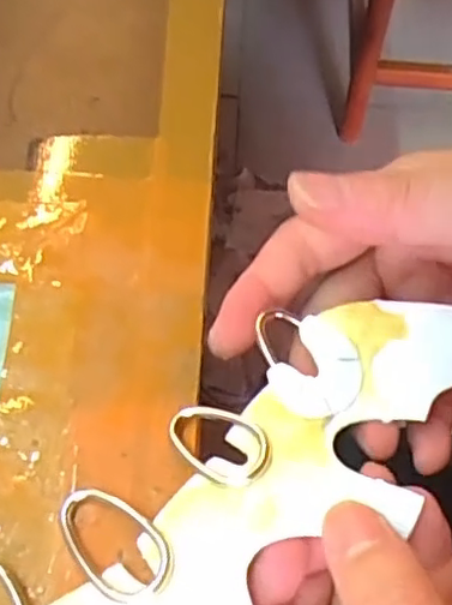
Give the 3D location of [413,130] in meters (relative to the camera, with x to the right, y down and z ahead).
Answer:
(0.302, -0.275, 1.217)

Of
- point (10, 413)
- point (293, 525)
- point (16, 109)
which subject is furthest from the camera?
point (16, 109)

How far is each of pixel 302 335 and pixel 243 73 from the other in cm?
100.2

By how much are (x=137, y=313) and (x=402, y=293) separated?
0.081 m

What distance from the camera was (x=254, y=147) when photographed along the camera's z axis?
1.185 meters

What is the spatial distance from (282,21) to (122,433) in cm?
106.9

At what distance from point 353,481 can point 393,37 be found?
131.3 cm

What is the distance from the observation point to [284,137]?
1.185 metres

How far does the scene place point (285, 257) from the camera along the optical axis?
222 millimetres

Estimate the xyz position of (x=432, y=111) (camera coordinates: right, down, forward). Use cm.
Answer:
(33.1, -30.4, 121.0)

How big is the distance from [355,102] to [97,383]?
3.482 ft

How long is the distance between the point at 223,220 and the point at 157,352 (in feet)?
2.106

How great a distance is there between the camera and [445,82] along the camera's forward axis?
1.090 metres

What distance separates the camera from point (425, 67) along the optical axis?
3.494 feet

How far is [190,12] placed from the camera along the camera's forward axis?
278mm

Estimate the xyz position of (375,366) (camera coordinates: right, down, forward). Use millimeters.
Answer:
(43, 18, 209)

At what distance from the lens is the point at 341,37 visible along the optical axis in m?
1.207

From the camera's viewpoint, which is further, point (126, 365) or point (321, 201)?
point (126, 365)

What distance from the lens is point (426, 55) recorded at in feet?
4.681

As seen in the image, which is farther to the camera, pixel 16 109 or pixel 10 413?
pixel 16 109

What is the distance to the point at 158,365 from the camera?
21.3 cm

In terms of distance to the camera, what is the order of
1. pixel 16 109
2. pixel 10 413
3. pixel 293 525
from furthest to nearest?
pixel 16 109
pixel 10 413
pixel 293 525

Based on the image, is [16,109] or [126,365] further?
[16,109]
